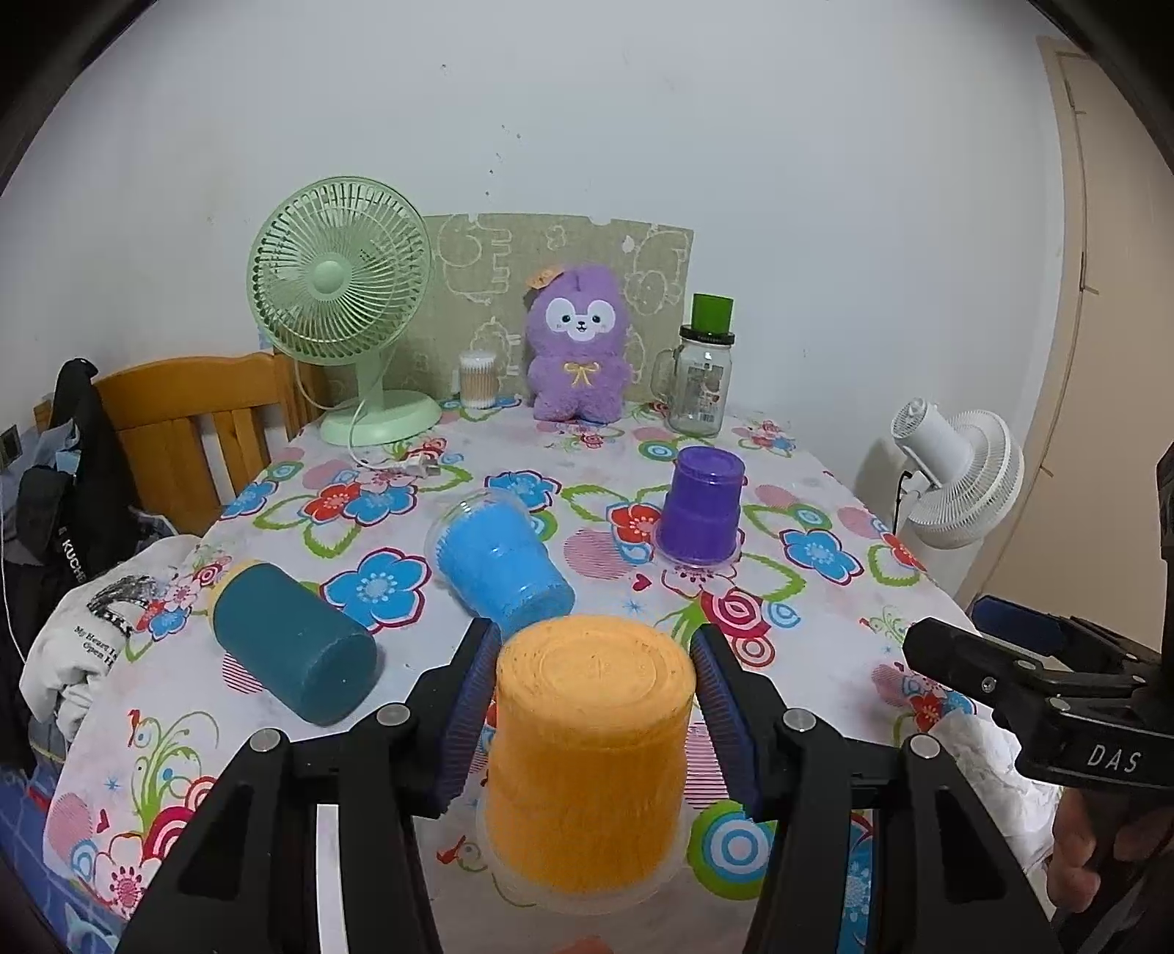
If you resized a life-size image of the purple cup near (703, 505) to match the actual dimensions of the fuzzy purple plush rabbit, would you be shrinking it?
No.

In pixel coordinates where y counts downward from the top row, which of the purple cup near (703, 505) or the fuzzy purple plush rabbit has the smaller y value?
The fuzzy purple plush rabbit.

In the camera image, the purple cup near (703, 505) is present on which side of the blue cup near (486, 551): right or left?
Right.

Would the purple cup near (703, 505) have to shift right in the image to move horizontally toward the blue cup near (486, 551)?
No.

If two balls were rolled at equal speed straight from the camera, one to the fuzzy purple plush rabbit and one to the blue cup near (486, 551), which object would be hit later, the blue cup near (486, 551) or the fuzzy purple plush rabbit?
The fuzzy purple plush rabbit.

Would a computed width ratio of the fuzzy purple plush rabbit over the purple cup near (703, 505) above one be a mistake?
No.

